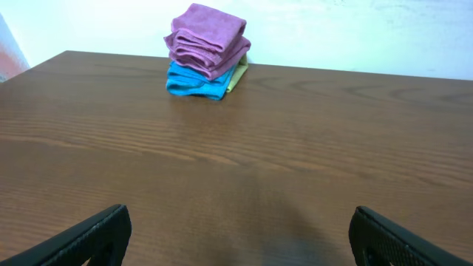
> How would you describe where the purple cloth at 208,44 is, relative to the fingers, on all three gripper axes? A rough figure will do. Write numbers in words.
Left five centimetres, then up three centimetres, then forward thirty-six centimetres.
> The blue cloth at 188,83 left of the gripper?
Yes.
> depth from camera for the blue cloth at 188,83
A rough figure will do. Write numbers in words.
Forty-five centimetres.
